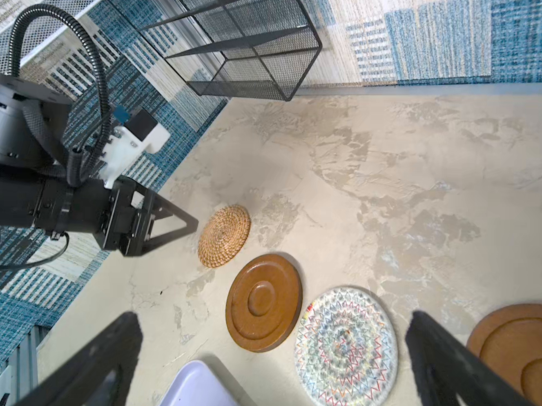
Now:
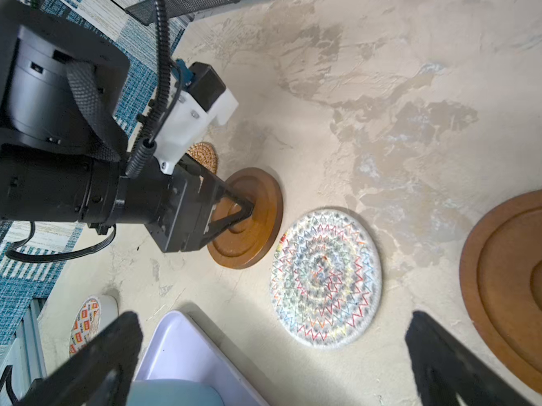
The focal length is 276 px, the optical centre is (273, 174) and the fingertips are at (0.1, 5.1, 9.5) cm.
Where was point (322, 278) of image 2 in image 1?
[344, 350]
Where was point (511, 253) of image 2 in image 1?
[505, 353]
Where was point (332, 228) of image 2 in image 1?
[356, 305]
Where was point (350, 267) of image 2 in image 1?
[370, 344]
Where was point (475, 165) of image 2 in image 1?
[478, 272]
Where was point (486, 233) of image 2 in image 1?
[486, 332]
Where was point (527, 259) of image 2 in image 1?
[518, 360]
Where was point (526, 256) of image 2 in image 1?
[517, 358]
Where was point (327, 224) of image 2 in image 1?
[351, 301]
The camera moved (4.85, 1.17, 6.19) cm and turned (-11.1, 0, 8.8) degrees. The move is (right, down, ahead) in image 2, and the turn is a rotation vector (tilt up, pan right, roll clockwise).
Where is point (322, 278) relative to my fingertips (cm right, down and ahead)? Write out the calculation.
Match in image 1: (344, 350)
Lens distortion: small
Without the rotation = (344, 350) rotated by (11.1, 0, -8.8) degrees = (357, 271)
Disparity in x = 357 - 322 = 35 px
Pixels from centre = 357 - 273 = 84 px
Depth = (focal length * move right - pixels from centre * move ahead) / disparity = (276 * 4.85 - 84 * 6.19) / 35 = (1338.6 - 519.96) / 35 = 818.64 / 35 = 23.4 cm
Right of the camera ~ 4.1 cm
Down from the camera ~ 8.2 cm
Offset = (right, down, depth) - fingertips = (4.1, 8.2, 23.4) - (0.1, 5.1, 9.5) = (4.0, 3.1, 13.9) cm
If I closed now, would that point be between the fingertips? no
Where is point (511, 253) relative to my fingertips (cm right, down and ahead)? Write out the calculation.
Match in image 1: (505, 353)
Lens distortion: small
Without the rotation = (505, 353) rotated by (11.1, 0, -8.8) degrees = (504, 252)
Disparity in x = 504 - 511 = -7 px, too small to triangulate
Depth ~ 16.9 cm
Right of the camera ~ 14.6 cm
Down from the camera ~ 4.5 cm
Offset = (right, down, depth) - fingertips = (14.6, 4.5, 16.9) - (0.1, 5.1, 9.5) = (14.5, -0.6, 7.4) cm
If I closed now, would that point be between the fingertips? no
